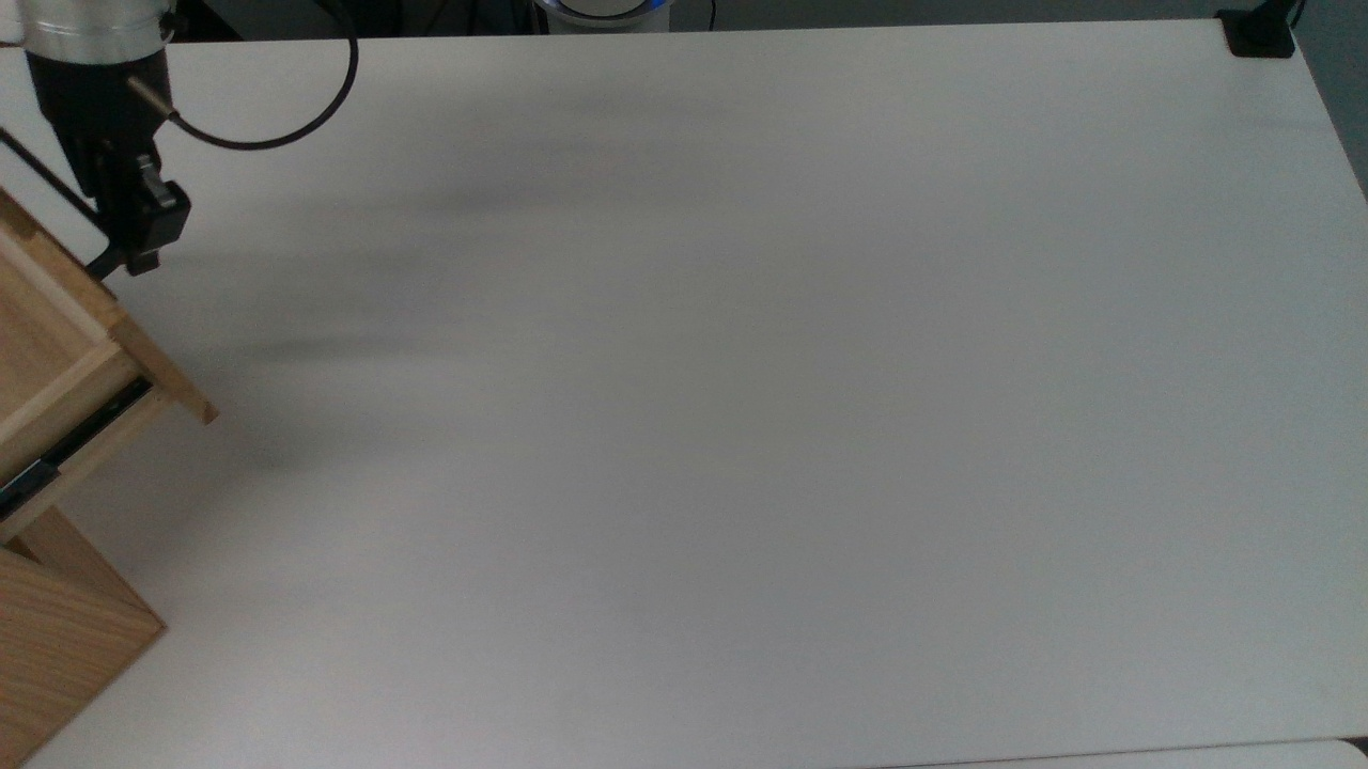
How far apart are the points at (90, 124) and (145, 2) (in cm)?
8.6
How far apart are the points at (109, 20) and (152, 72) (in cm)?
4.8
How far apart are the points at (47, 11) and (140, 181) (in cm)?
11.8
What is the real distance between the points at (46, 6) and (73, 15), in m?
0.012
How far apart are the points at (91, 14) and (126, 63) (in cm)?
5.6
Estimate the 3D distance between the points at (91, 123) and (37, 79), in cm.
3.4
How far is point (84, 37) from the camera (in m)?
0.527
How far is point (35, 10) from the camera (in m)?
0.513
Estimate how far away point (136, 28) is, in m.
0.540
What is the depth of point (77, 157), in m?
0.626
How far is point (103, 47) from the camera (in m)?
0.535
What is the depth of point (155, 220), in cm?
60.5
